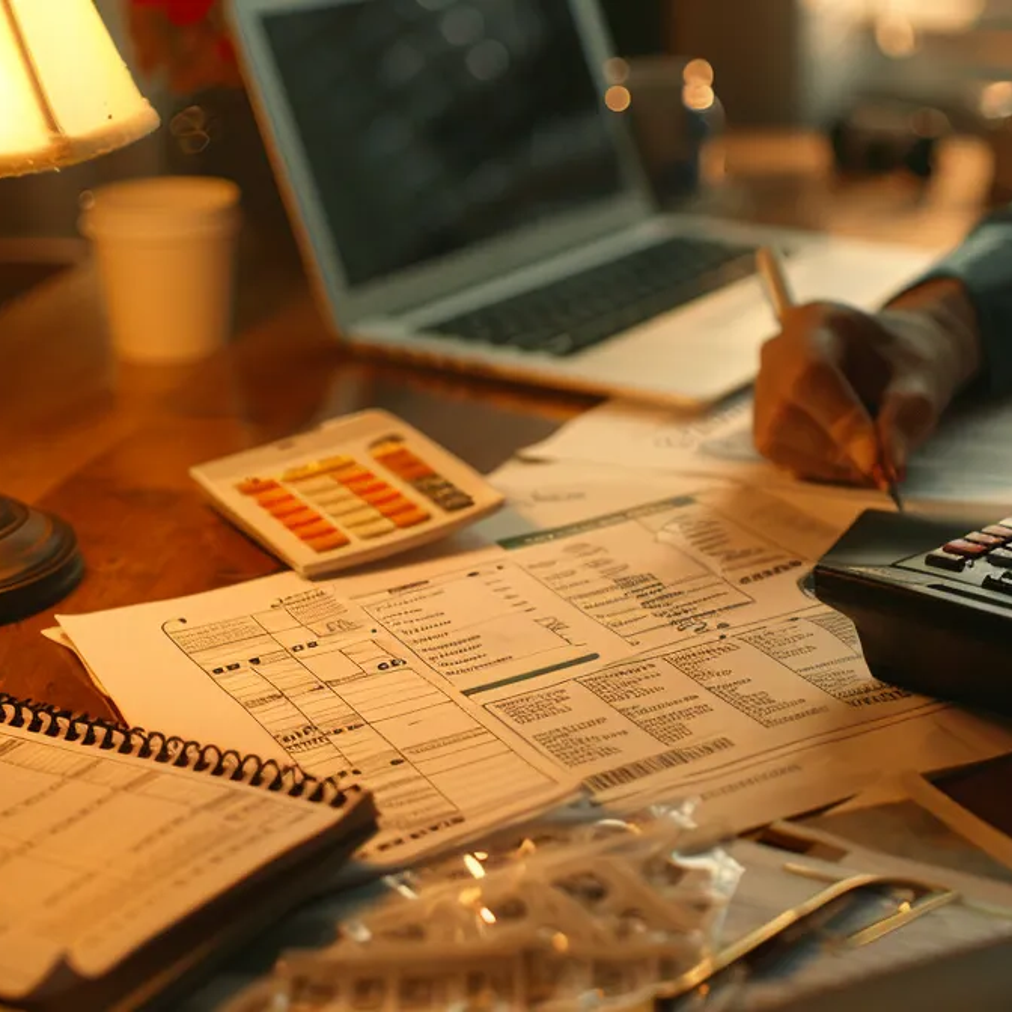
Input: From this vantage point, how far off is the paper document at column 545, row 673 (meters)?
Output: 0.727 m
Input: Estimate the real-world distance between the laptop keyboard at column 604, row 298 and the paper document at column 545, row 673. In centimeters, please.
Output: 41.5 cm
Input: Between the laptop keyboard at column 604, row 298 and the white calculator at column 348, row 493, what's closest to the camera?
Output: the white calculator
